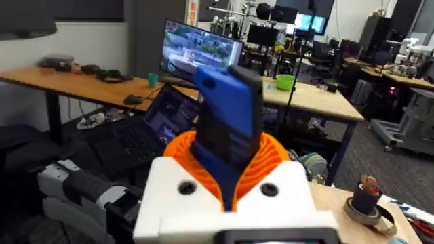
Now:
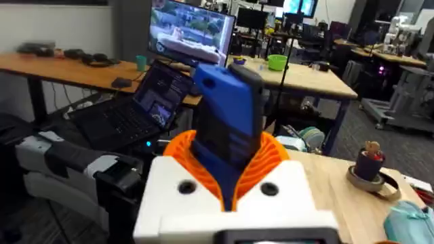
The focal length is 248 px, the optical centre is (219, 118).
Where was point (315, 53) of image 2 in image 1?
[325, 71]
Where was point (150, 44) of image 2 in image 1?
[162, 63]
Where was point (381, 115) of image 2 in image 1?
[390, 137]
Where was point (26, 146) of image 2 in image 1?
[47, 174]
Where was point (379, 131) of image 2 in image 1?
[388, 154]
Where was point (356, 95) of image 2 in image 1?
[362, 118]
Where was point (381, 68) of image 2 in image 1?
[392, 87]
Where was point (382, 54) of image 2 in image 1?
[392, 75]
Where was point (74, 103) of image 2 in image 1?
[87, 114]
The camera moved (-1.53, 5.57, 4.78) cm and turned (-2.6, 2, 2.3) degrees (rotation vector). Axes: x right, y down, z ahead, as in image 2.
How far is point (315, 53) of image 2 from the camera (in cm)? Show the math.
Same point in image 1: (325, 71)
Lens distortion: small
Without the rotation = (325, 71) rotated by (2.6, -2, -2.3) degrees = (314, 56)
Disparity in y = 56 - 53 = 3 px, too small to triangulate
Estimated depth: about 632.1 cm
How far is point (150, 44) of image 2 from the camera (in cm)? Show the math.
Same point in image 1: (162, 63)
Lens distortion: small
Without the rotation = (162, 63) rotated by (2.6, -2, -2.3) degrees = (150, 53)
Disparity in y = 53 - 44 = 9 px, too small to triangulate
Estimated depth: about 170.3 cm
